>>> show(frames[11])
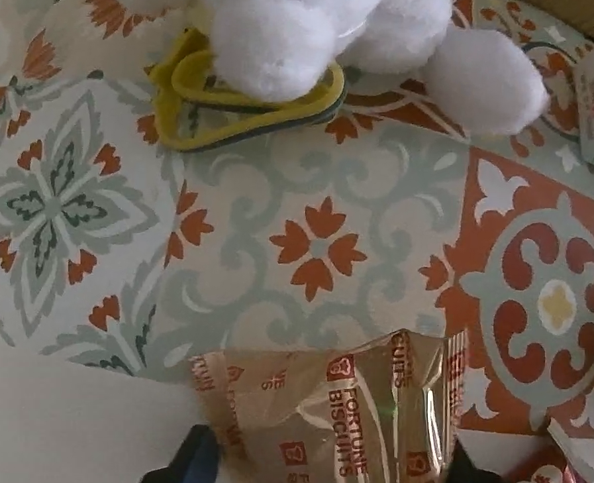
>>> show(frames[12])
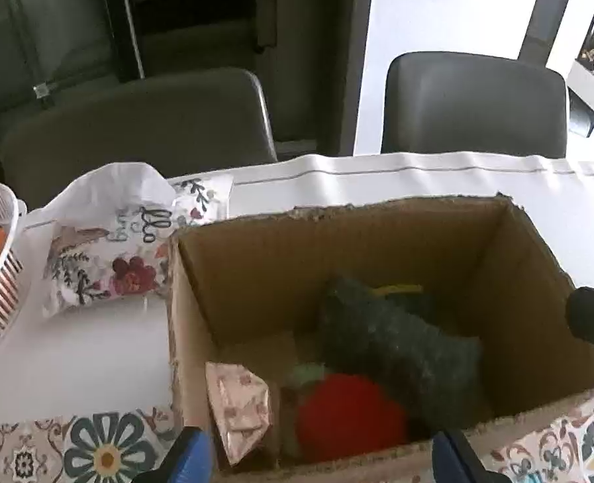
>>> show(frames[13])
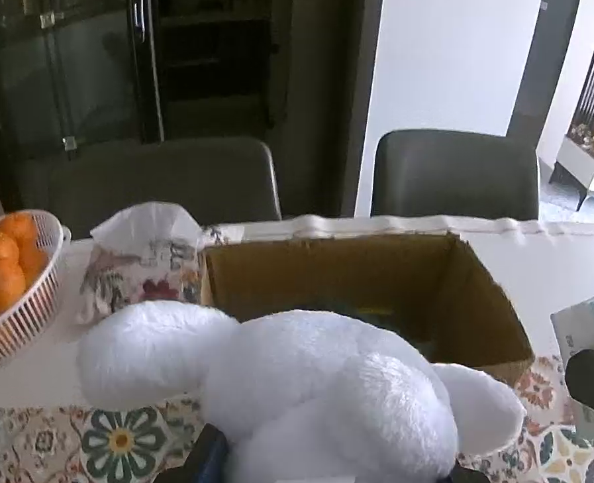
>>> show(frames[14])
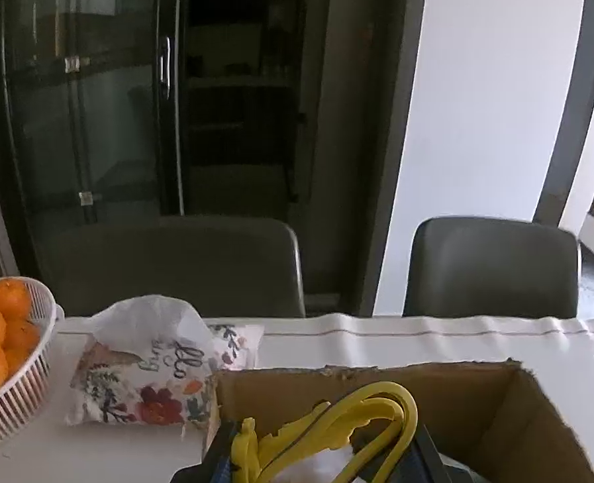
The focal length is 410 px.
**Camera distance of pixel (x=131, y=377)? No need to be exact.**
36 cm

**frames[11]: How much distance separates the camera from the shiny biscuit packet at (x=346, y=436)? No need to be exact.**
8 cm

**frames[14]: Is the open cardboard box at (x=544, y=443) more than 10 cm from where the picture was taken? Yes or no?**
yes

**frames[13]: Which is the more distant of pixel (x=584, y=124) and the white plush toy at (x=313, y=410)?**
pixel (x=584, y=124)

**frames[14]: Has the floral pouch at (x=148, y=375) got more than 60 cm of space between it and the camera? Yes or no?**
no

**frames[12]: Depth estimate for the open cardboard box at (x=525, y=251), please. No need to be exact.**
25 cm

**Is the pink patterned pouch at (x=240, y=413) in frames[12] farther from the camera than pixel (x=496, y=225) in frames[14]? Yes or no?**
no

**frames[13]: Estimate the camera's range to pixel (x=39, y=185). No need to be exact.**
146 cm

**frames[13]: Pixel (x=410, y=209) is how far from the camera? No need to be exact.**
68 cm

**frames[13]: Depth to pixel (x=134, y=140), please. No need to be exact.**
144 cm

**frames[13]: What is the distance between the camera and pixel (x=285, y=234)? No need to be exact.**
60 cm

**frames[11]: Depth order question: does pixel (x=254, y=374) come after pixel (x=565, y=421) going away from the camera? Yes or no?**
no

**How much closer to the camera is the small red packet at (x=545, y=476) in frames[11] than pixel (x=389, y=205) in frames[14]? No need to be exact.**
126 cm

